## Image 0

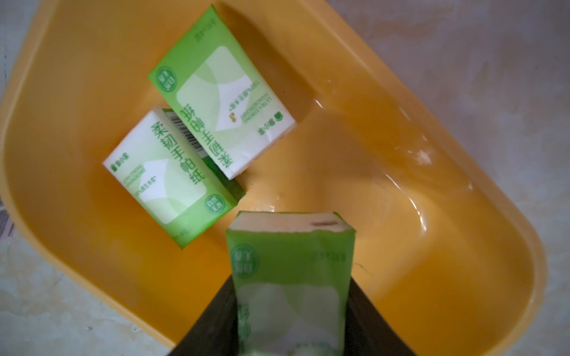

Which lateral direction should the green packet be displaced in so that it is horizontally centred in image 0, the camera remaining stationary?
Right
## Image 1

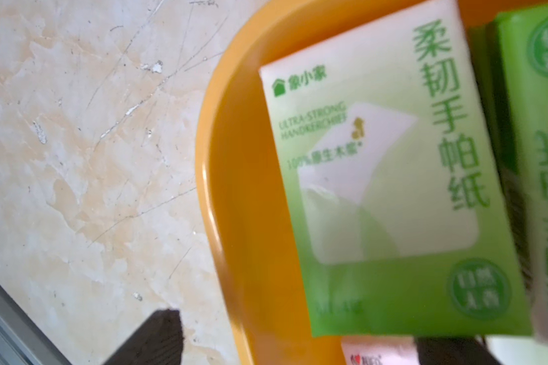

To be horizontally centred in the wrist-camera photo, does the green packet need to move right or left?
Left
